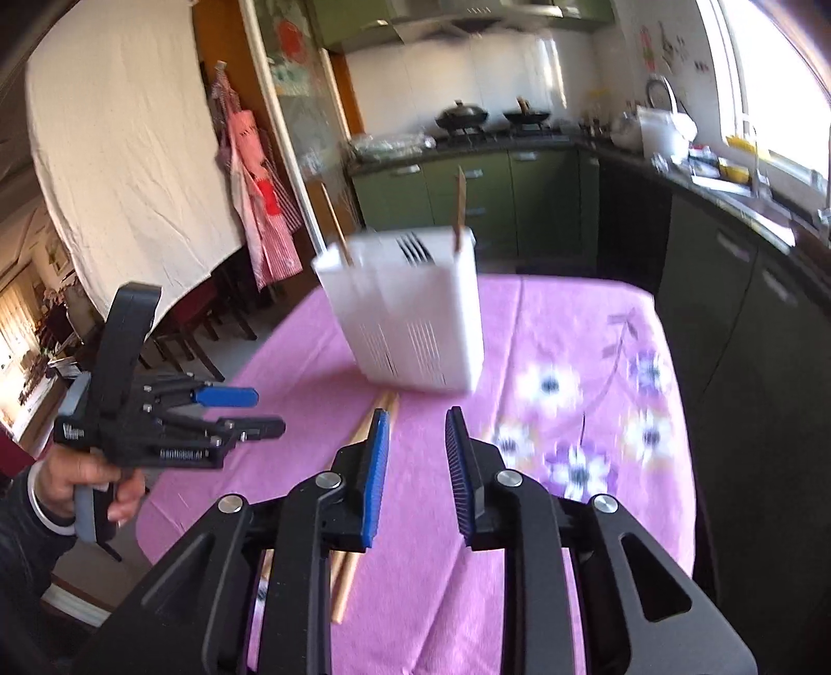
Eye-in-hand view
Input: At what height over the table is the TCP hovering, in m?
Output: 0.153 m.
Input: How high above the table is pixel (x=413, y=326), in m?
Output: 0.094 m.
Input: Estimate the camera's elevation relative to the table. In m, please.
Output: 0.261 m.
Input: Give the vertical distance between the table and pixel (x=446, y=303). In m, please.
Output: 0.120 m.
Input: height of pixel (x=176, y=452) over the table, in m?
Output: 0.153 m.
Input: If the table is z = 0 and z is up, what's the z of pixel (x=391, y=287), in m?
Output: 0.136 m.
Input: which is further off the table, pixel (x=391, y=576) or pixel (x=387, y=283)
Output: Pixel (x=387, y=283).
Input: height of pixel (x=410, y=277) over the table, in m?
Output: 0.145 m.
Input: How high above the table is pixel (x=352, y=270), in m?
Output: 0.154 m.
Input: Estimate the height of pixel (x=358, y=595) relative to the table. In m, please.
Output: 0.000 m.
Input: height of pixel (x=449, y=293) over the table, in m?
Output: 0.130 m.
